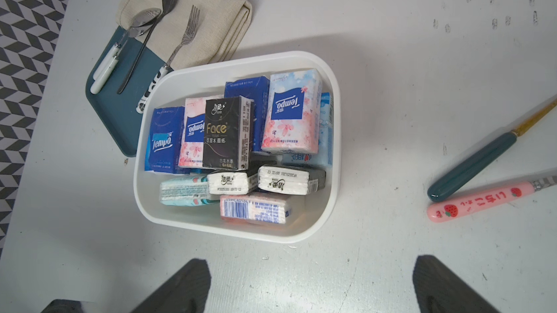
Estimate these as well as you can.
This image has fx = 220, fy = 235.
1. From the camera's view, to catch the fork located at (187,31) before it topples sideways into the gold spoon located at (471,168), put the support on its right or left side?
right
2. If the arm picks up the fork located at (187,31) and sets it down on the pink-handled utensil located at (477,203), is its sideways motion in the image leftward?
no
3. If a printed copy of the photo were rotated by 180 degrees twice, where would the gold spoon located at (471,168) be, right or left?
right
